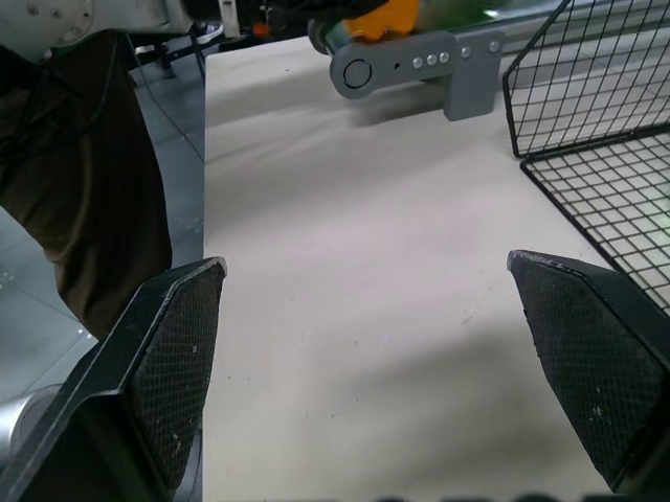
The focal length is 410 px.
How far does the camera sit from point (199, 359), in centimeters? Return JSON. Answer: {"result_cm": 8.2}
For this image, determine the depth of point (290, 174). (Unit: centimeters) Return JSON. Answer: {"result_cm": 31.3}
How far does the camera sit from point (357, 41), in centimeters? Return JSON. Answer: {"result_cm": 29.2}
